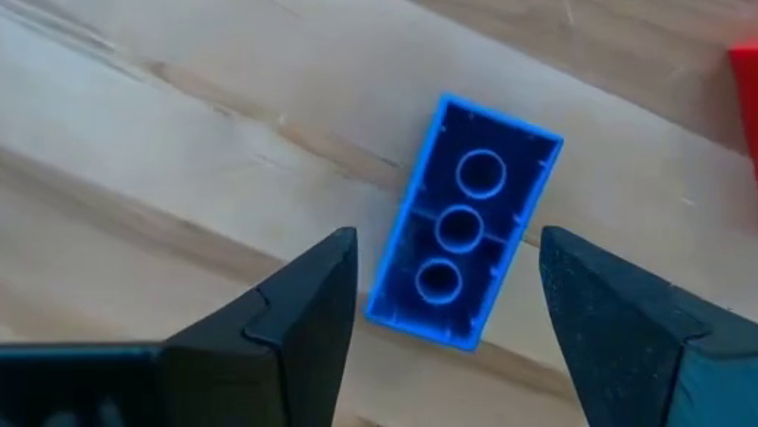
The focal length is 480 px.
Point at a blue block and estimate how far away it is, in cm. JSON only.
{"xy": [489, 155], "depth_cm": 12.3}
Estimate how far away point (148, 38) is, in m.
0.138
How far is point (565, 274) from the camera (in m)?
0.089
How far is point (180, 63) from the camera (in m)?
0.140
